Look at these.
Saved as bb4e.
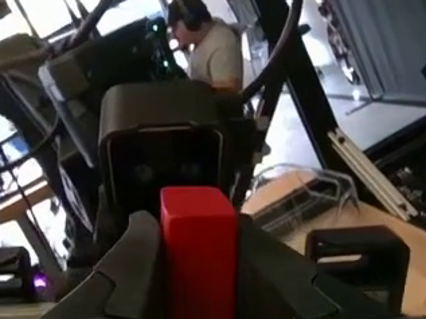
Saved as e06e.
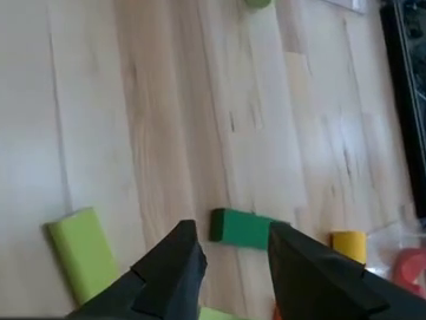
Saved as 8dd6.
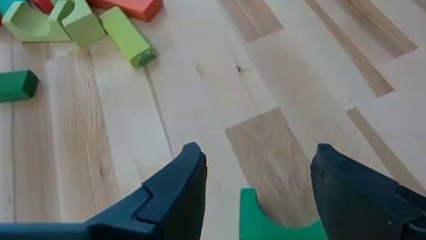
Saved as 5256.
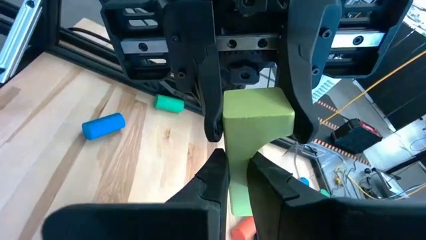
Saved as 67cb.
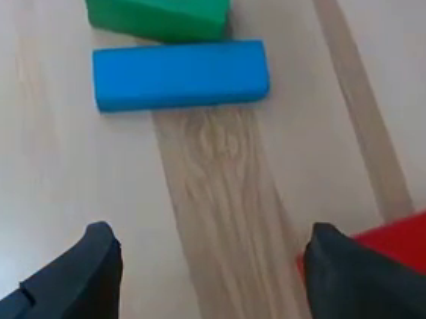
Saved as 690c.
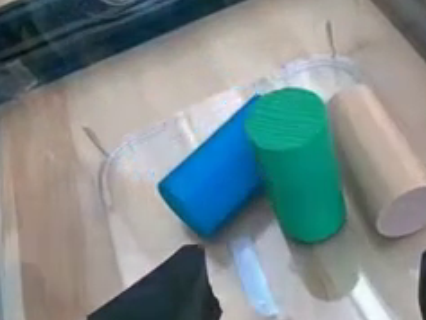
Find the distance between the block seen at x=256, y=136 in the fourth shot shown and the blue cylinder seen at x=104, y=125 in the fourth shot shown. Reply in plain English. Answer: That's roughly 33.4 centimetres.
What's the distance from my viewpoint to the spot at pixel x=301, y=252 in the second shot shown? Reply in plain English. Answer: Approximately 8.3 centimetres.
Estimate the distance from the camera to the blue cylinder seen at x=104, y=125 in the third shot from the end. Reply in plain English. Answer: That's 35.5 centimetres.
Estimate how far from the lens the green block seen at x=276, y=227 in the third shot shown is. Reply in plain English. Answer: I'd estimate 17.8 centimetres.
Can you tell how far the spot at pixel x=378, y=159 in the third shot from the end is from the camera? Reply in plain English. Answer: It's about 310.5 centimetres away.
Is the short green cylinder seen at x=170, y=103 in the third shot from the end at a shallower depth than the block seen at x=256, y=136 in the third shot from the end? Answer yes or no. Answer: no
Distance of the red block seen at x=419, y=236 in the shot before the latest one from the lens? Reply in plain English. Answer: Depth: 20.9 centimetres.
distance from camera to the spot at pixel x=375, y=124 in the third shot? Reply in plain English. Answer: 23.0 centimetres or so.
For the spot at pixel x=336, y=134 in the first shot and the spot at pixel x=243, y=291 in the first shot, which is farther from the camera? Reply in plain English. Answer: I think the spot at pixel x=336, y=134 in the first shot.
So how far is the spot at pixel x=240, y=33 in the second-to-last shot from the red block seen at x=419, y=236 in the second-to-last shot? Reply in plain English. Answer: ~11.9 centimetres
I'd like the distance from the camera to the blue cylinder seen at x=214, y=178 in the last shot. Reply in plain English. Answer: Depth: 24.6 centimetres.
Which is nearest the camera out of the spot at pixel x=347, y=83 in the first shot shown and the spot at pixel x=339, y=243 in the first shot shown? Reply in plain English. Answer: The nearer one is the spot at pixel x=339, y=243 in the first shot shown.
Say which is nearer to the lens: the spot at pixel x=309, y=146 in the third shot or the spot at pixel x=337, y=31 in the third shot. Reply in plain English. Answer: That's the spot at pixel x=309, y=146 in the third shot.
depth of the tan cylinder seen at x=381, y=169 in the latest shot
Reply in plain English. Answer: Estimated at 21.8 centimetres.
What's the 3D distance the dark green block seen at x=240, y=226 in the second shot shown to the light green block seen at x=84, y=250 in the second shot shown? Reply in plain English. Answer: Just about 11.7 centimetres.
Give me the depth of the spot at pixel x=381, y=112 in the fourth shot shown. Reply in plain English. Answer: Around 415.4 centimetres.
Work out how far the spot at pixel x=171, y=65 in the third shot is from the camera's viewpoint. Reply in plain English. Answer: Roughly 28.9 centimetres from the viewpoint.
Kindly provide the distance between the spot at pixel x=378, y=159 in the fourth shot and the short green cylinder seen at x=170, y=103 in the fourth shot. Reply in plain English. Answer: approx 365.1 centimetres
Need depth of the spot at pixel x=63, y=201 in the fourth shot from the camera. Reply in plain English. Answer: Somewhere near 28.3 centimetres.
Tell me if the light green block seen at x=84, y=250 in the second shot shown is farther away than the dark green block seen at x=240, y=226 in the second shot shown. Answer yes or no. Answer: no
